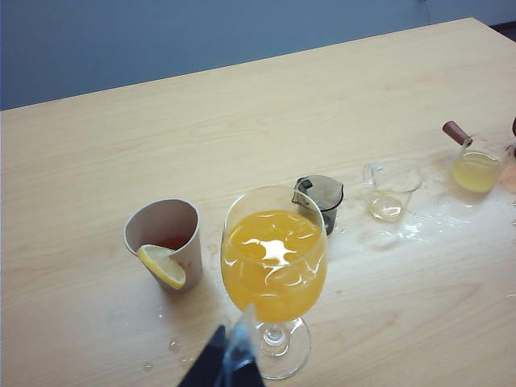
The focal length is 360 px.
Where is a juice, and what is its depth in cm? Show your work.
Position in the image: (272, 258)
Edge pixels: (273, 210), (273, 322)
Size in pixels = 322 - 210 = 112 px
Physical size ~ 7.8 cm
Depth = focal length * physical size / size in pixels = 360 * 7.8 / 112 = 25.1 cm
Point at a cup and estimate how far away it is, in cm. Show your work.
Position in the image: (391, 181)
Edge pixels: (366, 193), (418, 188)
Size in pixels = sqrt((418 - 366)**2 + (193 - 188)**2) = 52 px
Physical size ~ 7.2 cm
Depth = focal length * physical size / size in pixels = 360 * 7.2 / 52 = 49.8 cm
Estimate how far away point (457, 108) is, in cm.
63.2
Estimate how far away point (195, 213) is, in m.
0.382
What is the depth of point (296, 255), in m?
0.247
